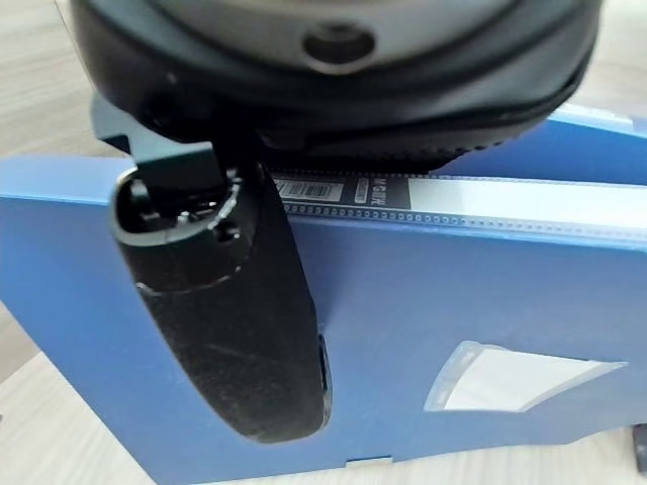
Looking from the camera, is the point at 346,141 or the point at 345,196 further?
the point at 345,196

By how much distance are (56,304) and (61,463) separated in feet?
0.647

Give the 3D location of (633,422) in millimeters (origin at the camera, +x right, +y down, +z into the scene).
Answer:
(179, 97, 172)

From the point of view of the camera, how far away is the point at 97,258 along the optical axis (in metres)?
0.097

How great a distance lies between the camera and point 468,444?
180mm

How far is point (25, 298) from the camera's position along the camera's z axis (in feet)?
0.356

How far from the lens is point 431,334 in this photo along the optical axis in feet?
0.376

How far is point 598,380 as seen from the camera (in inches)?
5.69

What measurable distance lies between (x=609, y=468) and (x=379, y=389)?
177 millimetres

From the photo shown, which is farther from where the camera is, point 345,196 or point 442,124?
point 345,196

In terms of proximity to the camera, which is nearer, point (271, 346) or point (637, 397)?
point (271, 346)

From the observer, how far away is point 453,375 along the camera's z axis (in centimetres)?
13.4

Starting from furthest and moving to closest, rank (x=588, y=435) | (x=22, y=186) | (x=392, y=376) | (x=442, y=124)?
(x=588, y=435), (x=392, y=376), (x=22, y=186), (x=442, y=124)

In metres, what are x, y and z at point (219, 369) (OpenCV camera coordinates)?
(-0.026, 0.029, 0.078)

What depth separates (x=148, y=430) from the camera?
0.526 feet

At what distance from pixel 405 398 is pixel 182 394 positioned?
0.340ft

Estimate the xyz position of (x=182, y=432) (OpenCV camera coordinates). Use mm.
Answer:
(-73, 94, 162)

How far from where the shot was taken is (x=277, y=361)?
0.079 m

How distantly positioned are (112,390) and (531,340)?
0.587 feet

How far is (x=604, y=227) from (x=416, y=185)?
0.054 metres

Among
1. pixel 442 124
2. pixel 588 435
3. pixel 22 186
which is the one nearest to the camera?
pixel 442 124

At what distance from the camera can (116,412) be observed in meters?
0.149

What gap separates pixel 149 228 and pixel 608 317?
148 millimetres
